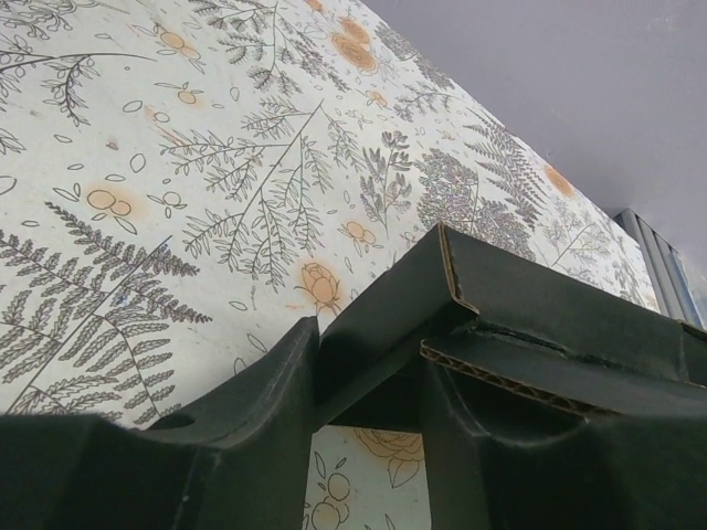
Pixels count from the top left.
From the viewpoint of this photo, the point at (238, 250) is 18.2 cm away.
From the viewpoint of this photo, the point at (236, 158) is 21.3 cm away.
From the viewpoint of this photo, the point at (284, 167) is 22.8 cm away.
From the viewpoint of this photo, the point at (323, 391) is 13.3 cm away.
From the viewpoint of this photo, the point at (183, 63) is 23.1 cm away.
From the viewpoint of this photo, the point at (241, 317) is 16.5 cm away.
